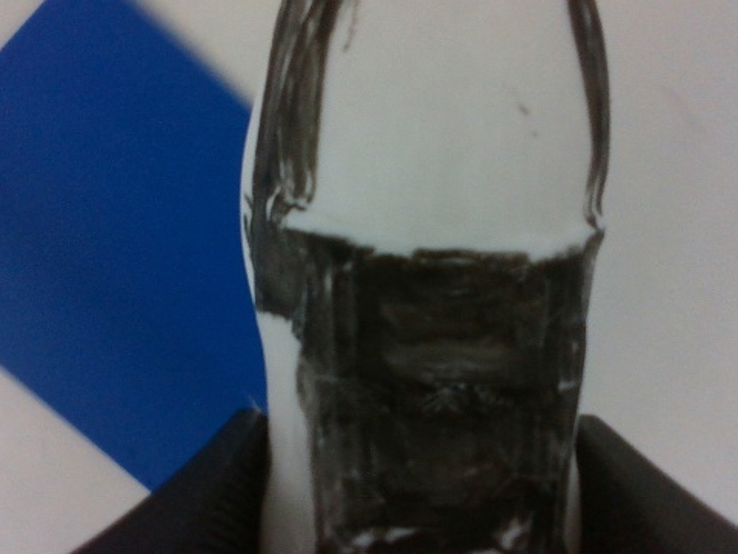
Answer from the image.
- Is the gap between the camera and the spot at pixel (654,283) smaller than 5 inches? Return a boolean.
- false
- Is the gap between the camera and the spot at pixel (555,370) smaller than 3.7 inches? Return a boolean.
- false
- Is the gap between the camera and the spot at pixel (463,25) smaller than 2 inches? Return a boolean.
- false
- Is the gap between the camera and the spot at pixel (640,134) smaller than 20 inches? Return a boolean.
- true
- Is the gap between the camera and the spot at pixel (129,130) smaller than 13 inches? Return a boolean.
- true
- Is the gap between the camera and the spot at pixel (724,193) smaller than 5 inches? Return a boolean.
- false
